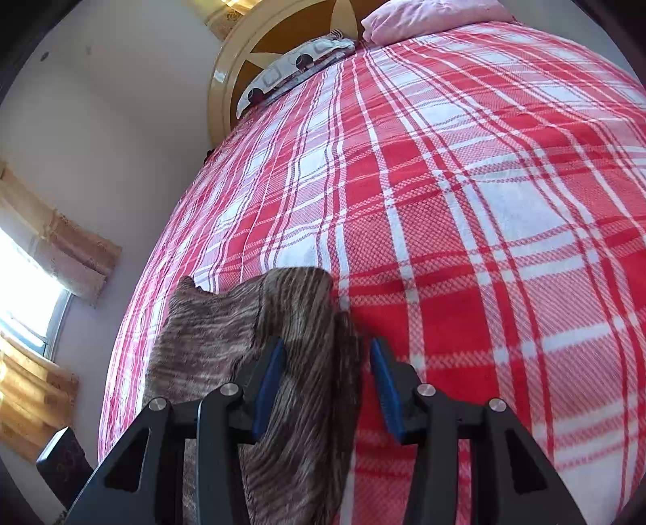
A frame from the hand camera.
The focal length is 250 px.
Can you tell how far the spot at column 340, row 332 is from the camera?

128 millimeters

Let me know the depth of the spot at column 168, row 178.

1559 millimeters

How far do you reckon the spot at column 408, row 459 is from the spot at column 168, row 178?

2115 millimeters

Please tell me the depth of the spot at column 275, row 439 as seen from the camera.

105 millimeters

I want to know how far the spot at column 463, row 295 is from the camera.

110 millimeters

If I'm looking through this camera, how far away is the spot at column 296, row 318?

129 millimeters

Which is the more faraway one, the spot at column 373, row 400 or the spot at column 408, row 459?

the spot at column 373, row 400

